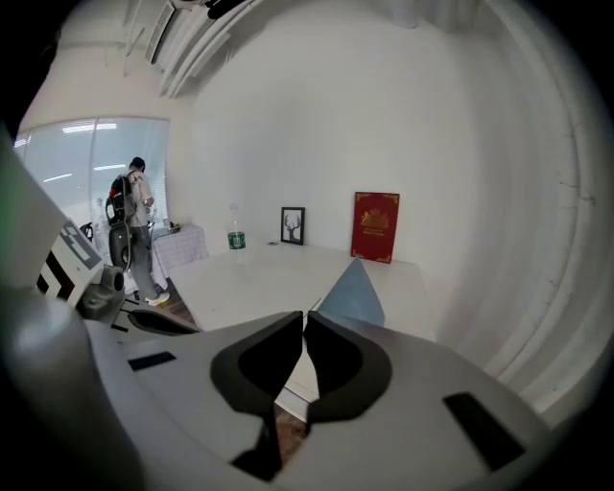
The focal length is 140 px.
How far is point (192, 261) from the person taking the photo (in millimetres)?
1508

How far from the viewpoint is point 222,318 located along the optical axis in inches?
10.01

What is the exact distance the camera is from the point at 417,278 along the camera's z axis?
40.3 centimetres

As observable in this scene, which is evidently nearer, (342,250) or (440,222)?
(440,222)

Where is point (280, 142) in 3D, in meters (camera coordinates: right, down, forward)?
(-0.147, -0.562, 0.711)

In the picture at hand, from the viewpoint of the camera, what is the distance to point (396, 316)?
0.852 ft

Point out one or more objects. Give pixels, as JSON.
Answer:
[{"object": "bright window", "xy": [86, 162]}, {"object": "person", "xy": [135, 231]}]

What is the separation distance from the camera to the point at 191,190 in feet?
5.135

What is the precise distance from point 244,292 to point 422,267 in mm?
649

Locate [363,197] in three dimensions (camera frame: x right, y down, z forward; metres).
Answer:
(0.221, -0.179, 0.534)

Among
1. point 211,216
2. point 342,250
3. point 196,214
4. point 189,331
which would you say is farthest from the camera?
point 196,214

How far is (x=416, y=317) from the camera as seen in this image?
24.8cm

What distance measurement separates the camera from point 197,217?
159.2 centimetres

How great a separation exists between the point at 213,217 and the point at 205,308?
4.332ft

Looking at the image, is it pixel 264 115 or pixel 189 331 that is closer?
pixel 189 331

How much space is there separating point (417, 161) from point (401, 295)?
483 millimetres

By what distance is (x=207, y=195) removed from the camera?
51.22 inches

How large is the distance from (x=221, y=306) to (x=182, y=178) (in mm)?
2430
